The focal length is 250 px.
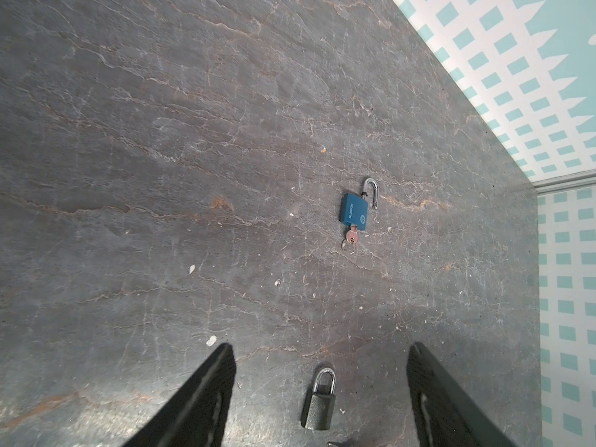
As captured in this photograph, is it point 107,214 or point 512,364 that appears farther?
point 512,364

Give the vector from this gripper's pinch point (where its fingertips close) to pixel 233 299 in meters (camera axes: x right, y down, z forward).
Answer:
(-0.065, 0.016, 0.140)

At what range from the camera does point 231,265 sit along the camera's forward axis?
0.238 m

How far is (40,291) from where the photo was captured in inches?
7.03

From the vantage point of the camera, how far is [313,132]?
0.301m

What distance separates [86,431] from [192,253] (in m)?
0.122

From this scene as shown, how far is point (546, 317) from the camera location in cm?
60.8

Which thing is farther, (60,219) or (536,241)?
(536,241)

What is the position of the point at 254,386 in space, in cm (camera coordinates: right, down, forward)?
(-3.8, 13.8, 23.6)

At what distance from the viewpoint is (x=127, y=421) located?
0.192m

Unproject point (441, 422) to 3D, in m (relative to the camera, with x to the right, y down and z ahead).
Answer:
(0.041, 0.053, 0.069)

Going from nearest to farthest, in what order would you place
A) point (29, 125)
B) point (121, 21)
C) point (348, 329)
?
point (29, 125) < point (121, 21) < point (348, 329)

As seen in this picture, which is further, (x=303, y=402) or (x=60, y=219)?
(x=303, y=402)

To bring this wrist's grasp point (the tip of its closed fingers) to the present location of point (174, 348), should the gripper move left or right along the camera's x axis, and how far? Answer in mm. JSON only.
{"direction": "left", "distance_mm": 104}

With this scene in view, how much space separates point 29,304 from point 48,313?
0.036ft

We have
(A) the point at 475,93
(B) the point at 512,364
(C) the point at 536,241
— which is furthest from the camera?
(C) the point at 536,241

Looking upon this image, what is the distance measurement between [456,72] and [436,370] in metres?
0.658

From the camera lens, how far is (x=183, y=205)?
224 mm

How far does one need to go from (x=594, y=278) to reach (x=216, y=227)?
880mm

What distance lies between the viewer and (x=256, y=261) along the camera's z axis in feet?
0.819

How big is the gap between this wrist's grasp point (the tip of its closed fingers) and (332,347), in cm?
20.5

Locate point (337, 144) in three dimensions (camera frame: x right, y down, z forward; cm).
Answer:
(5.3, -9.6, 31.9)

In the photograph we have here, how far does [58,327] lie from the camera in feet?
0.593

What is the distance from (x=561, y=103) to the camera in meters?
0.500

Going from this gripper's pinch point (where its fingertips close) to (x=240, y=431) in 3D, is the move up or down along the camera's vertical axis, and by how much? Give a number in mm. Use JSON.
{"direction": "down", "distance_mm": 120}

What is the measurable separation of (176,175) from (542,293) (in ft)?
2.965

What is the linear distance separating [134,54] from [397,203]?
33.8cm
